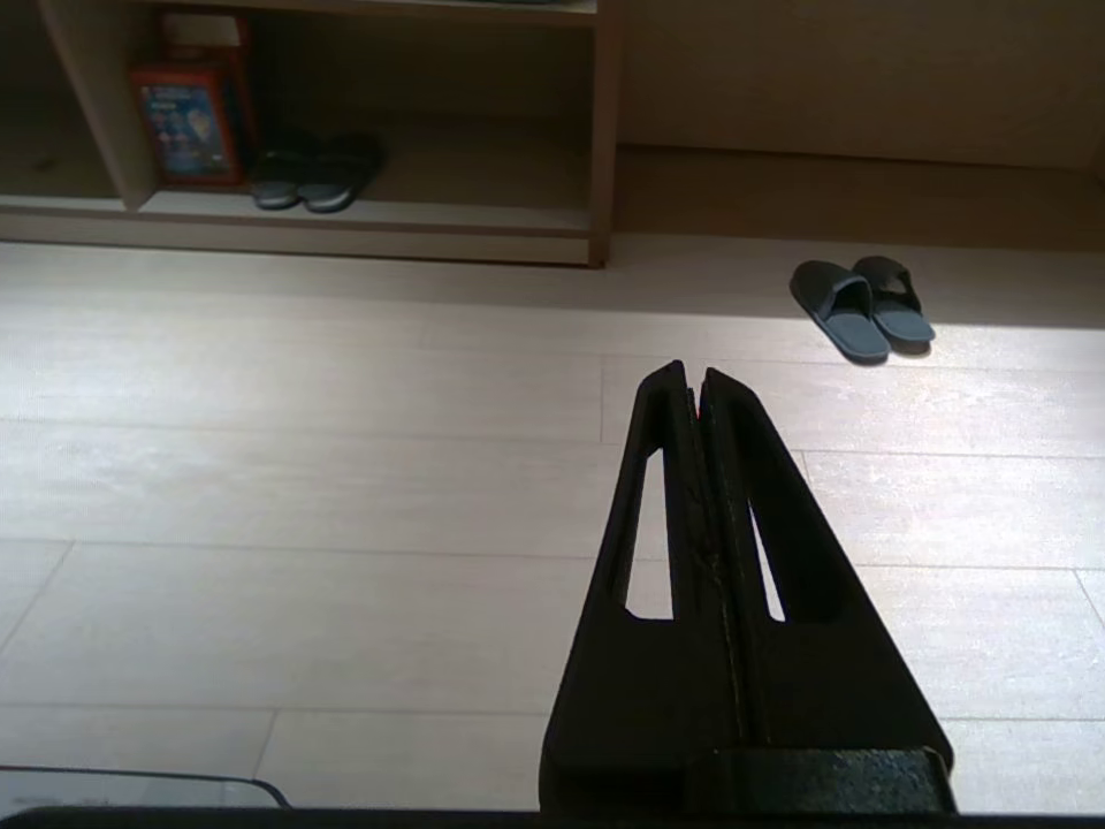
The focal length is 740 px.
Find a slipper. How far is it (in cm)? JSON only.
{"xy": [831, 291], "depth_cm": 125.9}
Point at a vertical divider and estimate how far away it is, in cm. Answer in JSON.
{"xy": [94, 42], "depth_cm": 114.4}
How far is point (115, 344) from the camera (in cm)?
112.1
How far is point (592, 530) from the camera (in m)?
0.903
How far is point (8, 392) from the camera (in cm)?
103.4
